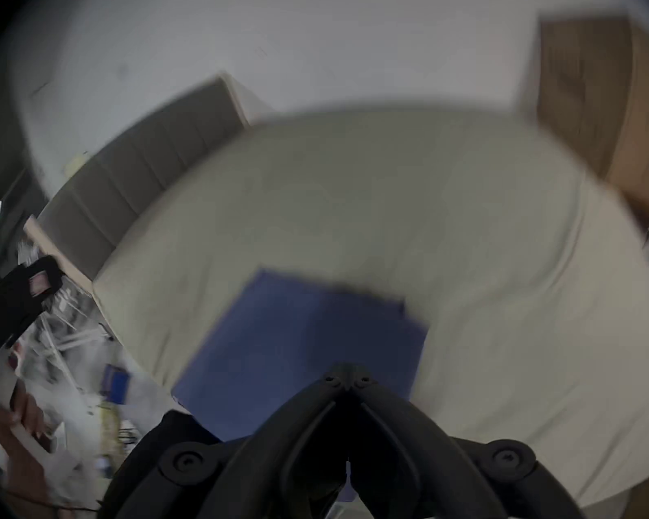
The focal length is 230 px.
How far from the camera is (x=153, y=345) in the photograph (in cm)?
29.6

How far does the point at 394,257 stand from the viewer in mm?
257

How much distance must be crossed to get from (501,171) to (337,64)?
93.5 centimetres

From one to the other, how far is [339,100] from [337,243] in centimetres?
69.7

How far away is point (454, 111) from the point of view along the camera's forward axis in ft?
1.547

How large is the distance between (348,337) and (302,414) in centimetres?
14.4

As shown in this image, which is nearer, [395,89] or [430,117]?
[430,117]

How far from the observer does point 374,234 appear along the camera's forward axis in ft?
0.939

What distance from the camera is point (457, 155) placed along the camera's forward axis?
1.135ft

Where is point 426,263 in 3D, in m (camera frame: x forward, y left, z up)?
(0.239, -0.113, -0.004)

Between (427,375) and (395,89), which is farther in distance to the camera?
(395,89)

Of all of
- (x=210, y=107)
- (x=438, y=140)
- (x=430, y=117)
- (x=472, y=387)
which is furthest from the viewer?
(x=210, y=107)

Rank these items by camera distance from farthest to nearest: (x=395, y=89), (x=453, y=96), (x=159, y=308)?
1. (x=395, y=89)
2. (x=453, y=96)
3. (x=159, y=308)

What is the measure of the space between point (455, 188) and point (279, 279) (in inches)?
11.06

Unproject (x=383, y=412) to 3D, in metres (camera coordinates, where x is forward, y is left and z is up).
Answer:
(0.064, -0.019, -0.051)

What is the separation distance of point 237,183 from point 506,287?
54.2 centimetres

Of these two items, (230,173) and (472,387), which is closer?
(472,387)

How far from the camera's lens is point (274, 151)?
0.554 meters

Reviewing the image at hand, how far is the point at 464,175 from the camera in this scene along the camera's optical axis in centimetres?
30.7

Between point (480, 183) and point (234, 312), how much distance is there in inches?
15.55

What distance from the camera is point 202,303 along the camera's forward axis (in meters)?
0.309

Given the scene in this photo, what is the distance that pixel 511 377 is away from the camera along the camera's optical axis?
0.464 feet

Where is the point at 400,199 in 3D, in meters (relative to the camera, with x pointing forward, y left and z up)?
(0.312, -0.107, 0.087)
